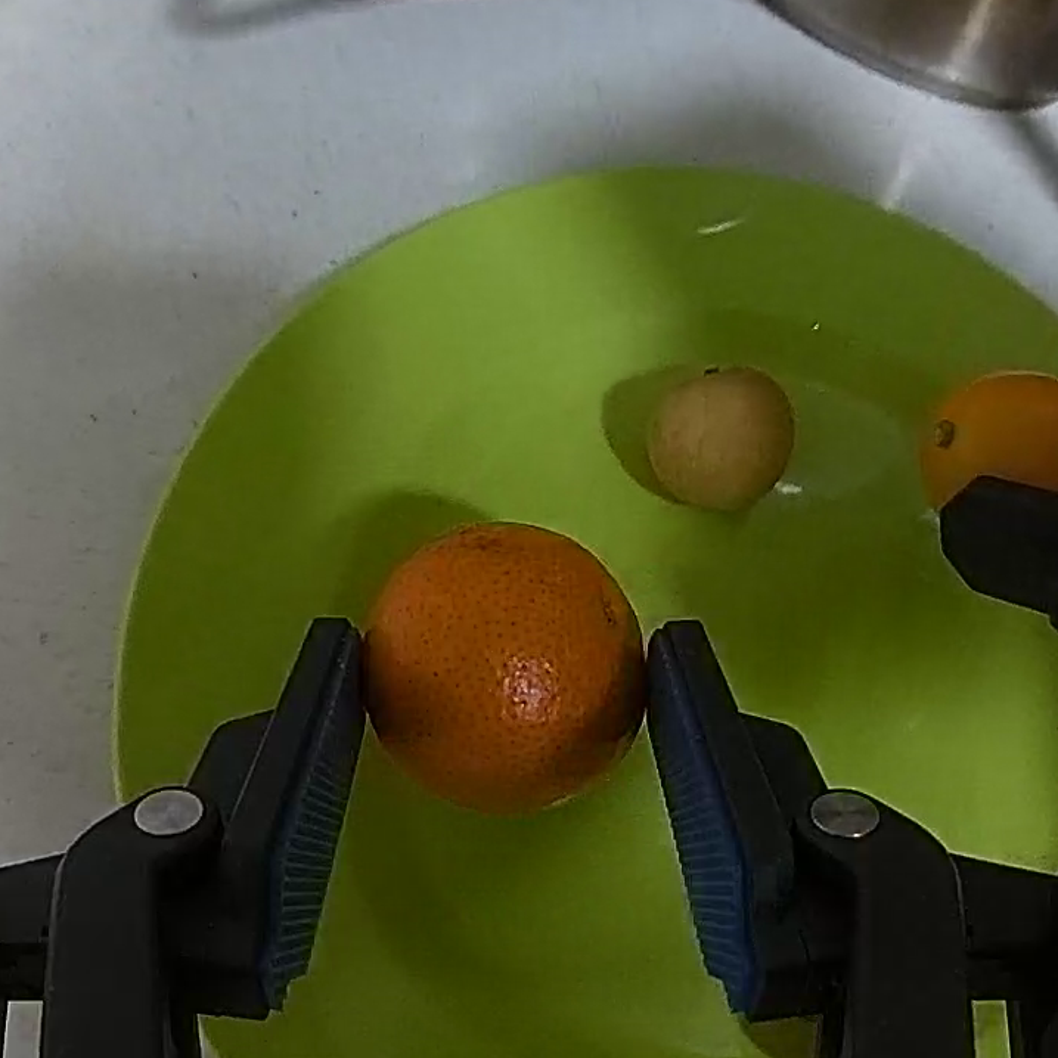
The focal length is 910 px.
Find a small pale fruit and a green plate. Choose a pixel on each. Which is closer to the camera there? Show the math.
Small pale fruit: pixel (723, 427), depth ≈ 15.6 cm
Green plate: pixel (511, 1052), depth ≈ 11.5 cm
Compare the depths: 11.5 < 15.6
Closer: green plate
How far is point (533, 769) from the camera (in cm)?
11.0
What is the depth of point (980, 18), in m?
0.225
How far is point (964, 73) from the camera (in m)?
0.243
